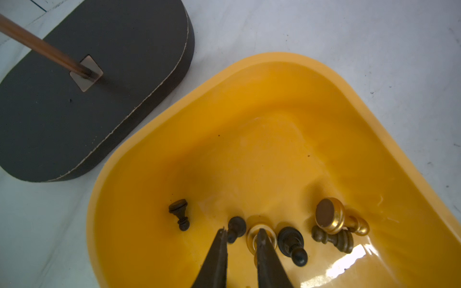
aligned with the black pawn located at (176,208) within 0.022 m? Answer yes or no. No.
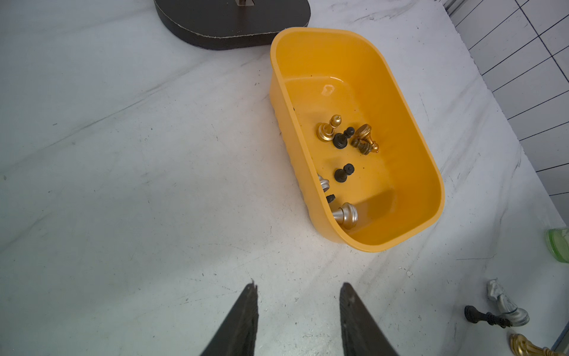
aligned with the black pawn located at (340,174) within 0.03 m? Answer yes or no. No.
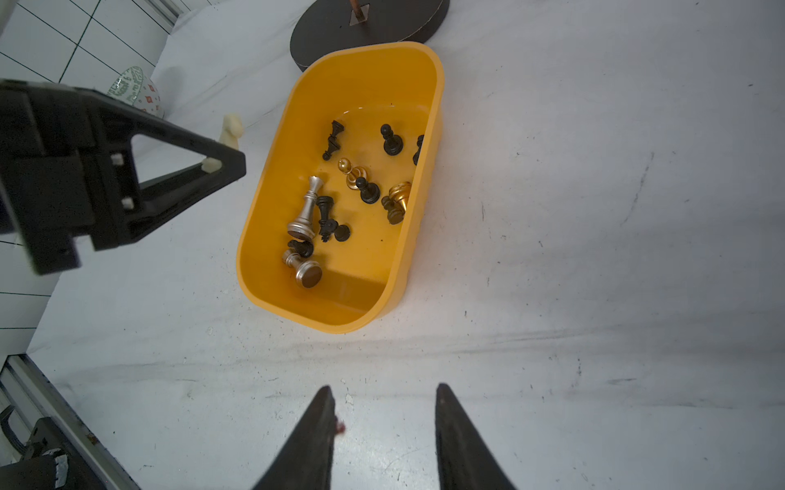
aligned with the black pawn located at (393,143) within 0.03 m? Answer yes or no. No.
